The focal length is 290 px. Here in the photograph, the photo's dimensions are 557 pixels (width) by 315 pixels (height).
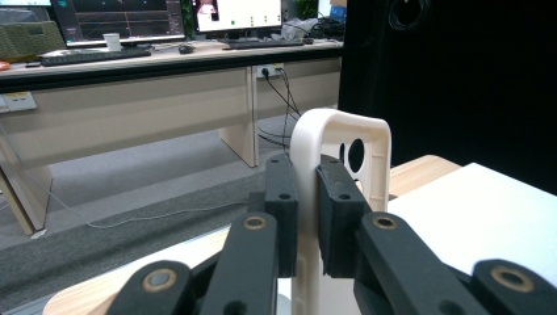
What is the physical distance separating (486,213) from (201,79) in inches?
53.14

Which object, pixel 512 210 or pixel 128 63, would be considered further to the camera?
pixel 128 63

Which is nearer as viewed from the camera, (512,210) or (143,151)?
(512,210)

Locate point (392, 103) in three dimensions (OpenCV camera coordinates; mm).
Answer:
(569, -266, 1402)

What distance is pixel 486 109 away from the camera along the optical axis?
3.385ft

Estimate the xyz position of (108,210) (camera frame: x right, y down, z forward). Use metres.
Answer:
(-0.910, 0.291, 1.525)

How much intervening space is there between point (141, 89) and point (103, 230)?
0.718m

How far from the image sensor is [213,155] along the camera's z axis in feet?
6.762

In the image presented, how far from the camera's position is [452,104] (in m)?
1.141

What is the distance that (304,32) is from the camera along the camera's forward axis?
5.981 ft

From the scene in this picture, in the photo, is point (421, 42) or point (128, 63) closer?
point (128, 63)

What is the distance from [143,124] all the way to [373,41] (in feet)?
3.918

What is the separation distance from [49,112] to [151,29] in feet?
2.278

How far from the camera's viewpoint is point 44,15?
134.2 cm

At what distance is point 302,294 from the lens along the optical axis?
107mm

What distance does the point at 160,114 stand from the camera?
146.1 cm

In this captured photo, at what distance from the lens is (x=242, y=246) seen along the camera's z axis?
62mm

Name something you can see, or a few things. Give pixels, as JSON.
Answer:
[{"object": "case", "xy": [342, 158]}]
